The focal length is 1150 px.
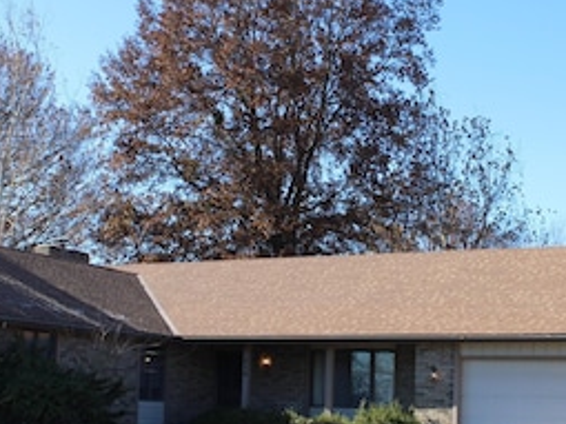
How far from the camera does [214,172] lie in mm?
39267

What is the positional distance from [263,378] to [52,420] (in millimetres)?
6790

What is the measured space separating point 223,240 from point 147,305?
470 inches

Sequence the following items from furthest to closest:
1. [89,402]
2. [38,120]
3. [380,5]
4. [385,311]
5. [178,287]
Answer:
[380,5] > [38,120] > [178,287] > [385,311] > [89,402]

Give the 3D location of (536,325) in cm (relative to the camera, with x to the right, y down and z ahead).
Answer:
(481, 215, 2159)

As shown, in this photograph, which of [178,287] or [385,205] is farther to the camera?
[385,205]

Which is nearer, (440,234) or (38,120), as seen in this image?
(38,120)

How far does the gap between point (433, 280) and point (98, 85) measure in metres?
19.6

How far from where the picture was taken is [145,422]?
24702 mm

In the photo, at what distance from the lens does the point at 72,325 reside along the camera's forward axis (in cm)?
2201

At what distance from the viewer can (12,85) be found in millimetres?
34438

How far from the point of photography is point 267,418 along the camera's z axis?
23281mm

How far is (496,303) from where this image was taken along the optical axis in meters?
23.2

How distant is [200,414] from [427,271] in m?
5.99

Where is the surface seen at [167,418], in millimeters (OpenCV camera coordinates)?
(-2520, 4519, 25198)

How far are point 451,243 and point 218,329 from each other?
19.1 metres

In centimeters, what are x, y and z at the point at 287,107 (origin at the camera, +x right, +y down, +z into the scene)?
(16, -356, 3938)

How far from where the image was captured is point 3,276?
23.2m

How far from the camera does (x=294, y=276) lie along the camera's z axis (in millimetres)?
27679

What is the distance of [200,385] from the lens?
26.2 meters

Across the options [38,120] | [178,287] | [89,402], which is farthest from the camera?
[38,120]

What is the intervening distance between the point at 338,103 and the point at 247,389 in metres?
16.7

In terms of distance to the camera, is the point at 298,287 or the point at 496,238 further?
the point at 496,238
